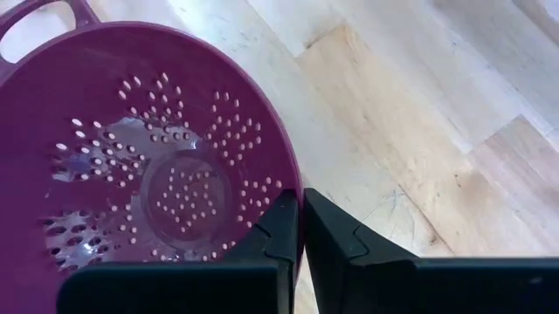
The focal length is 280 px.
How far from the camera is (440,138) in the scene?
0.604ft

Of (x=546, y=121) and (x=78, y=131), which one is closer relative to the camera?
(x=78, y=131)

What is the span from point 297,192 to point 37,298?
0.120 meters

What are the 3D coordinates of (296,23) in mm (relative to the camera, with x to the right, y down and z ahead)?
(13, -94, 199)

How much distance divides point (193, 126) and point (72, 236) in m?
0.080

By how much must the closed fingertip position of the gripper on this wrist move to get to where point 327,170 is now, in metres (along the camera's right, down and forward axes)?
(0.023, -0.009, 0.083)

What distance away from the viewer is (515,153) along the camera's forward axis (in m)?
0.178

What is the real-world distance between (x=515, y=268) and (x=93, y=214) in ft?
0.547

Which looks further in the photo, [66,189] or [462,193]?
[462,193]

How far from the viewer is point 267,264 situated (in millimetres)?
35

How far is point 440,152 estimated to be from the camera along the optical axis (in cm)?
18.4

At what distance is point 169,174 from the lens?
0.151 metres

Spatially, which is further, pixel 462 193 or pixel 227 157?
pixel 462 193

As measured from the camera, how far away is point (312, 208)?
8.7cm

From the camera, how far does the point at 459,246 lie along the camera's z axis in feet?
0.589

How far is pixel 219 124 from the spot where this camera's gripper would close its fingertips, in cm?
5.9

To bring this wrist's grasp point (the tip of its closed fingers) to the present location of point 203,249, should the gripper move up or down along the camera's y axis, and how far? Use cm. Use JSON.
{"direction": "down", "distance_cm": 3.0}

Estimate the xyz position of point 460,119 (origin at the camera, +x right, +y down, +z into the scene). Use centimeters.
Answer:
(11.8, -2.4, 18.3)

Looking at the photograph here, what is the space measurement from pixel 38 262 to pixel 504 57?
0.927ft

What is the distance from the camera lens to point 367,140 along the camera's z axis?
0.190 meters

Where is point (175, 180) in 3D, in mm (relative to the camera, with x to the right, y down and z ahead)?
(-55, 13, 151)

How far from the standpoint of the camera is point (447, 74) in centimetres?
18.6

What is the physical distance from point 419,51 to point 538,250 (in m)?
0.145

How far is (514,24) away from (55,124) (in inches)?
10.64

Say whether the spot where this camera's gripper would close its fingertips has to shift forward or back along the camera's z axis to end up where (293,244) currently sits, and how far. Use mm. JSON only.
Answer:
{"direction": "back", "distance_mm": 43}
